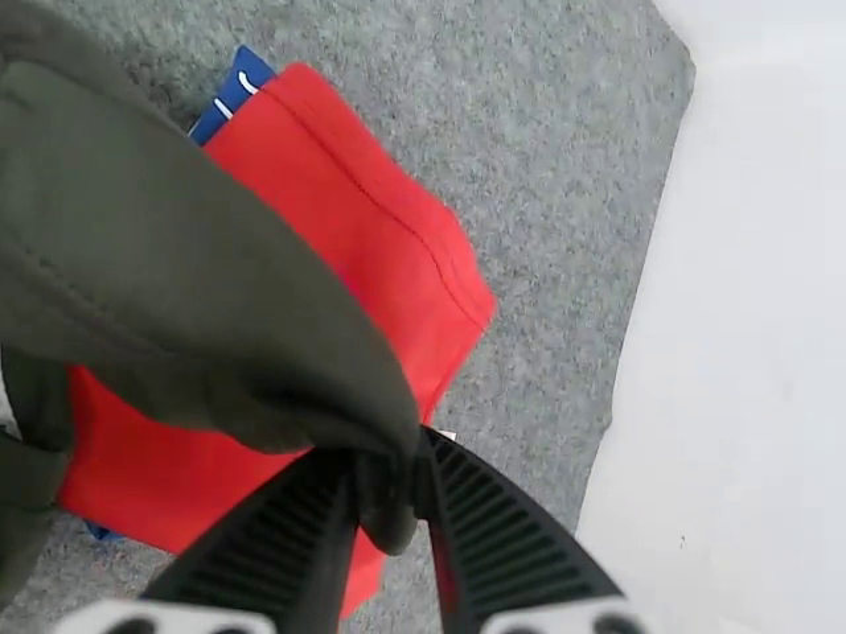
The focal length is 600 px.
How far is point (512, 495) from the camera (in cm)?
10.1
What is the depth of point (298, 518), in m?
0.097
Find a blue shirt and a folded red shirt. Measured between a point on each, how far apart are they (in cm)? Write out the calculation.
Blue shirt: at (230, 91), depth ≈ 21.7 cm
Folded red shirt: at (356, 264), depth ≈ 23.3 cm
Offset across the image ≈ 7.5 cm
Depth offset = 23.3 − 21.7 = 1.6 cm
Distance = √(offset across the image² + depth offset²) = √(7.5² + 1.6²) = 7.7 cm
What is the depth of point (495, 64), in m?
0.327
